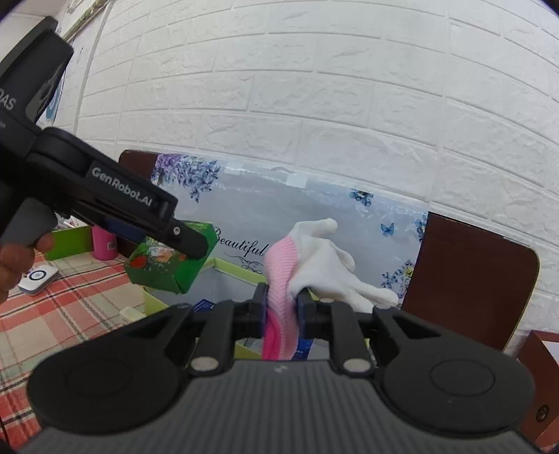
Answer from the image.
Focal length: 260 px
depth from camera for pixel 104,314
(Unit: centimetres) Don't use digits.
thirty-four centimetres
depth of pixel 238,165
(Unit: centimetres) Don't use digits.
forty-one centimetres
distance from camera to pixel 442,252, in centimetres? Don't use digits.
thirty centimetres
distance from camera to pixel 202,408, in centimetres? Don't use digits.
four centimetres
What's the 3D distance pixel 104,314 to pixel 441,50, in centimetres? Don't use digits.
sixty-seven centimetres
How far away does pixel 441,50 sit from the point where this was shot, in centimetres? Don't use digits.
twenty-six centimetres
